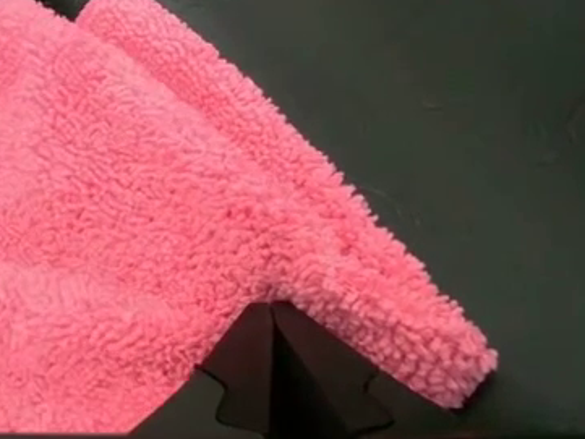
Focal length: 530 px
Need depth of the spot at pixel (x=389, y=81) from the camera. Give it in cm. 12.1 centimeters
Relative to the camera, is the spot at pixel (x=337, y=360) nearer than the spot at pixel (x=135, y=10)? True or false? true
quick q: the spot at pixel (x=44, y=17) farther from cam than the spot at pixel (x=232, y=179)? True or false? true
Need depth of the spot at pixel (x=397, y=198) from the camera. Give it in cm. 11.1 centimeters
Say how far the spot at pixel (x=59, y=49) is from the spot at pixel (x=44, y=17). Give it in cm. 1.2 centimeters
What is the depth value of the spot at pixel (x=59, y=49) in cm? 13.1 centimeters
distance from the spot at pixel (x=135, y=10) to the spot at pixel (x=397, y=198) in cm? 8.2 centimeters
